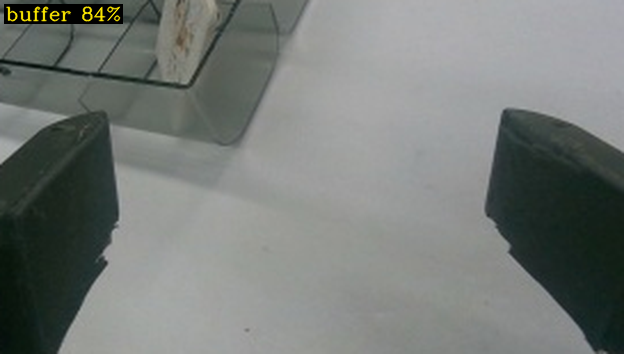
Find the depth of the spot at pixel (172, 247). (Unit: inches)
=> About 7.0 in from the camera.
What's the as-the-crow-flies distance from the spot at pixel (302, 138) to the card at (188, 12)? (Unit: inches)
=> Estimated: 2.5 in.
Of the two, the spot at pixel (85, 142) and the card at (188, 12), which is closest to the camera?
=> The spot at pixel (85, 142), I think.
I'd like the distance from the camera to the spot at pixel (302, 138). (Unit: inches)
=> Somewhere near 7.6 in.
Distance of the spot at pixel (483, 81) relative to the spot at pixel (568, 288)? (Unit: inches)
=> My estimate is 4.8 in.
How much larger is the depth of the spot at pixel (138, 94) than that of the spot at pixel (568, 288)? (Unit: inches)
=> 3.3 in more distance.
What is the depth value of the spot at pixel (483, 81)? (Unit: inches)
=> 7.6 in or so.
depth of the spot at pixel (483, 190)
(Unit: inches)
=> Maybe 6.7 in.
